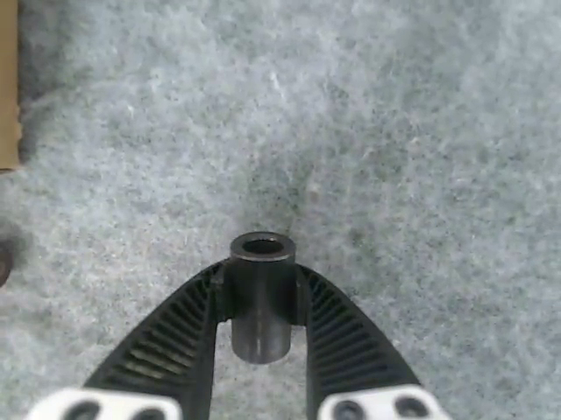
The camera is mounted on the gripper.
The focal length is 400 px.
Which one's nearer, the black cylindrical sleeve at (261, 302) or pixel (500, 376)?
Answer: the black cylindrical sleeve at (261, 302)
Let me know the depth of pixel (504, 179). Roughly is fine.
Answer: 14 cm
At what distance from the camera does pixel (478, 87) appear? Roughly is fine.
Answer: 13 cm
